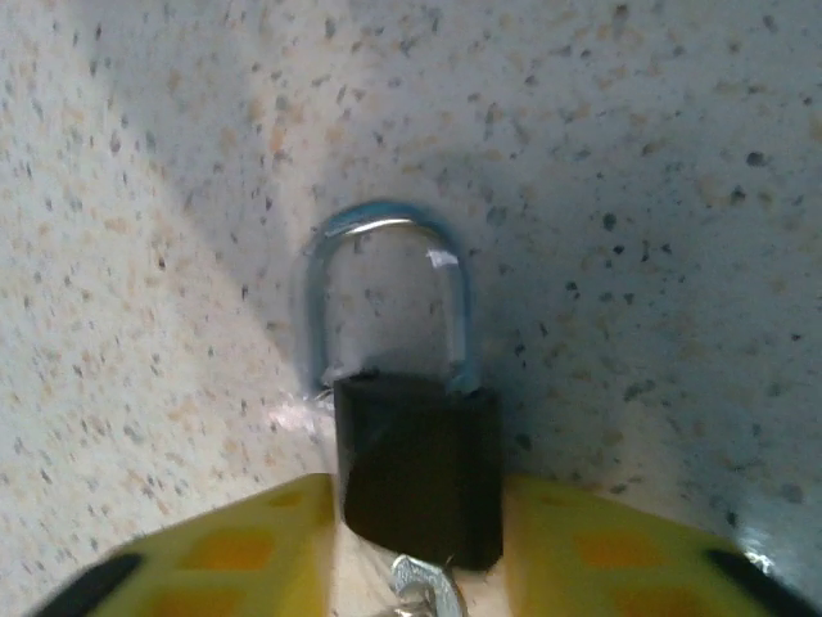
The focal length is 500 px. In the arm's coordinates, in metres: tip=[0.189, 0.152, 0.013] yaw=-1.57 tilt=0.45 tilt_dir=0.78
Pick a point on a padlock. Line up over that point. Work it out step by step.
Padlock: at (414, 469)
Where the gripper would land: (420, 500)
Error right in the picture ≈ 0.000 m
Error up in the picture ≈ 0.008 m
Picture right, in the arm's axes = (cos(yaw), sin(yaw)) = (cos(-1.57), sin(-1.57)) = (0.001, -1.000)
Picture up, in the arm's axes = (-sin(yaw), cos(yaw)) = (1.000, 0.001)
Move = error right × picture right + error up × picture up = 0.000 × (0.001, -1.000) + 0.008 × (1.000, 0.001) = (0.008, 0.000) m
New position = tip + move = (0.189, 0.152) + (0.008, 0.000) = (0.197, 0.152) m
Distance to move = √(0.008² + 0.000²) = 0.008 m
Lined up before moving (within 0.02 m)? 0.008 < 0.02, so yes
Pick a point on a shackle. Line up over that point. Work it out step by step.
Shackle: at (379, 225)
Where the gripper would land: (420, 500)
Error right in the picture ≈ -0.009 m
Error up in the picture ≈ 0.050 m
Picture right, in the arm's axes = (cos(yaw), sin(yaw)) = (cos(-1.57), sin(-1.57)) = (0.001, -1.000)
Picture up, in the arm's axes = (-sin(yaw), cos(yaw)) = (1.000, 0.001)
Move = error right × picture right + error up × picture up = -0.009 × (0.001, -1.000) + 0.050 × (1.000, 0.001) = (0.050, 0.009) m
New position = tip + move = (0.189, 0.152) + (0.050, 0.009) = (0.239, 0.161) m
Distance to move = √(0.050² + 0.009²) = 0.051 m
Lined up before moving (within 0.02 m)? 0.051 ≥ 0.02, so no
